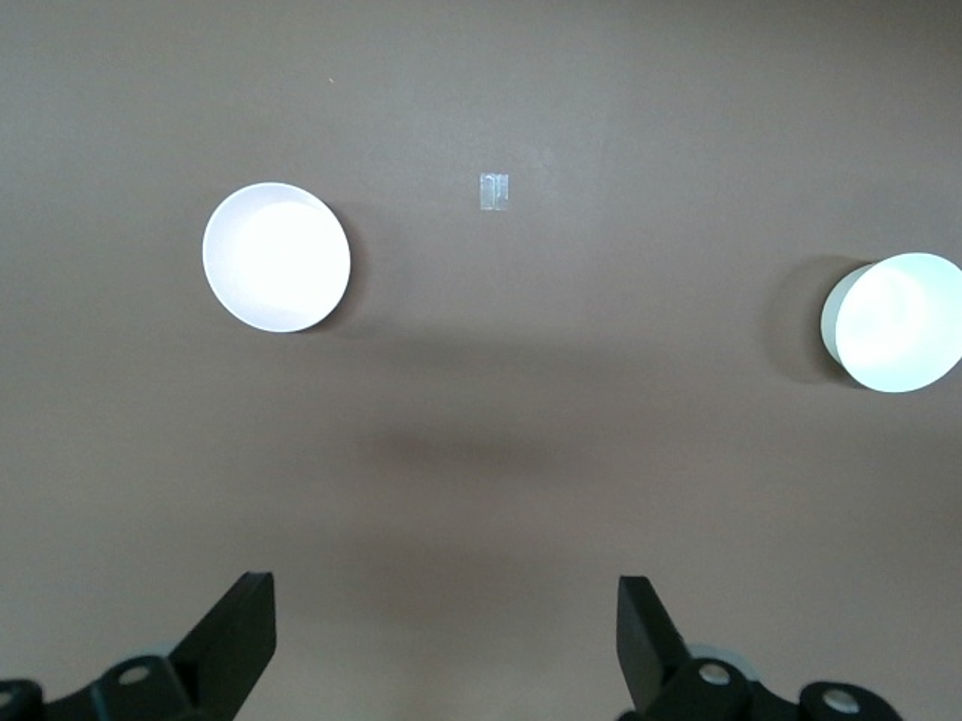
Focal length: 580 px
Input: Can you tell me the distance from the gripper's fingers to the white bowl at (275, 244)? Give it in inches. Use a full sentence.
Output: The distance separating the white bowl at (275, 244) from the fingertips is 16.5 inches.
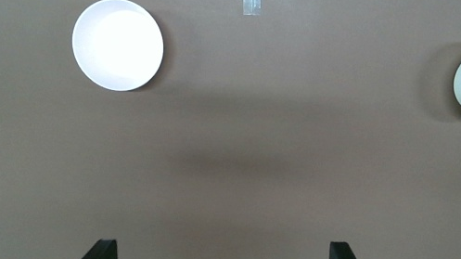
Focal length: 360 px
Input: Can you tell me the distance from the gripper's fingers to the white bowl at (116, 38)? Give it in inches. Use a full sentence.
Output: The distance separating the white bowl at (116, 38) from the fingertips is 16.5 inches.
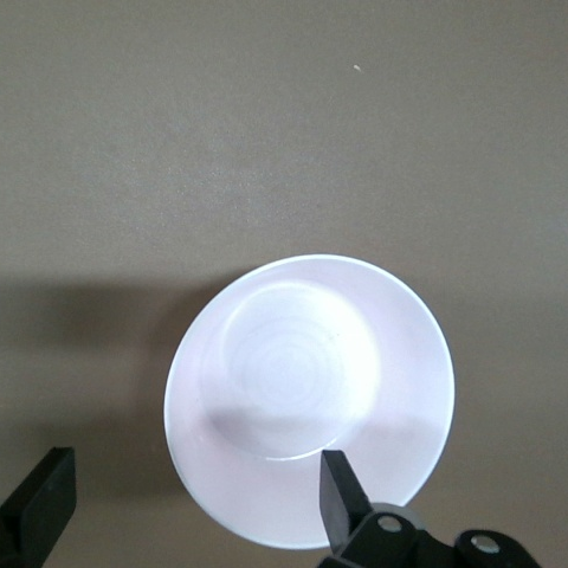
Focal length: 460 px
Input: Can you tell me the distance from the gripper's fingers to the white bowl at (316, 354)? Give it in inches. Use a full sentence.
Output: The distance separating the white bowl from the fingertips is 3.3 inches.
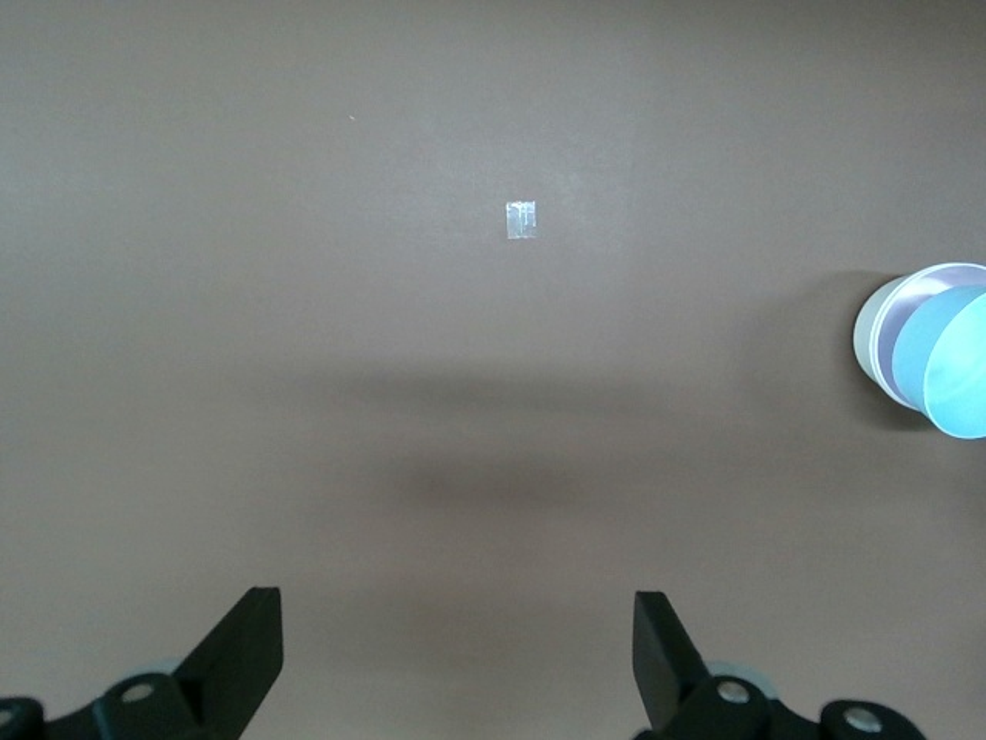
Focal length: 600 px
Input: Can you tell me the distance from the gripper's fingers to the blue bowl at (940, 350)? Give it in inches. Use a full sentence.
Output: The distance separating the blue bowl from the fingertips is 16.1 inches.
